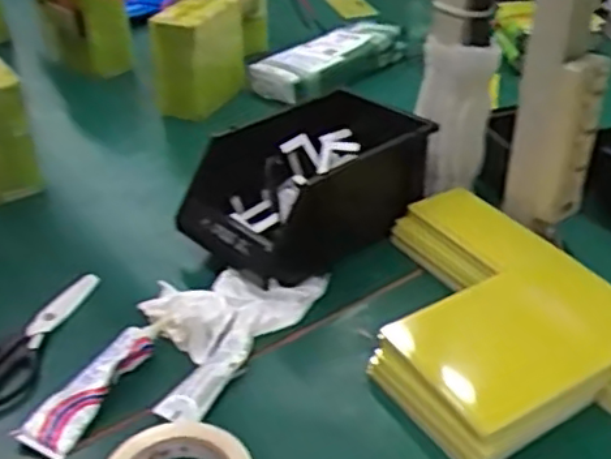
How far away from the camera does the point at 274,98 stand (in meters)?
1.101

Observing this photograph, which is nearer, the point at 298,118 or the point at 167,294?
the point at 167,294

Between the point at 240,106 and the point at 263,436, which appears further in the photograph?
the point at 240,106

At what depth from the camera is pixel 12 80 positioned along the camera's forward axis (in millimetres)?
802

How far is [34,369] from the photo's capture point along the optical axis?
0.669m

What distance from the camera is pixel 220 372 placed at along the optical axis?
654 millimetres

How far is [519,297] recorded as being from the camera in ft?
2.287

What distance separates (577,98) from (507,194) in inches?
5.29

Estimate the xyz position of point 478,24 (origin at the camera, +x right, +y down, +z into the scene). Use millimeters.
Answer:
(173, -205, 771)

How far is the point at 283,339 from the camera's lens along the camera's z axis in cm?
71.4

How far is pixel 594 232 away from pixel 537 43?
0.209m

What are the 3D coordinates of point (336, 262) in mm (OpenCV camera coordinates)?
(32, 34, 793)

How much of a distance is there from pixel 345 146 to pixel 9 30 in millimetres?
590

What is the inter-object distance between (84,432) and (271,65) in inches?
25.35

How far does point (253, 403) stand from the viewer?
64.0cm

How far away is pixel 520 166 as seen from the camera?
31.75 inches

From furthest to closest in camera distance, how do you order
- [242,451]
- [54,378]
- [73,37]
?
1. [73,37]
2. [54,378]
3. [242,451]

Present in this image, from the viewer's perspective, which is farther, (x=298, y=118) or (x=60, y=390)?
(x=298, y=118)

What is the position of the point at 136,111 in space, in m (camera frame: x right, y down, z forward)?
(-0.246, -0.171, 1.115)

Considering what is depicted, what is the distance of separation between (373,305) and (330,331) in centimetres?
6.0

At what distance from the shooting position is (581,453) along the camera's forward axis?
1.997 ft

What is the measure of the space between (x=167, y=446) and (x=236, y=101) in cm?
60.6

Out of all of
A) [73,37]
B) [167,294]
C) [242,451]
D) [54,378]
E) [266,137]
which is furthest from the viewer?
[73,37]
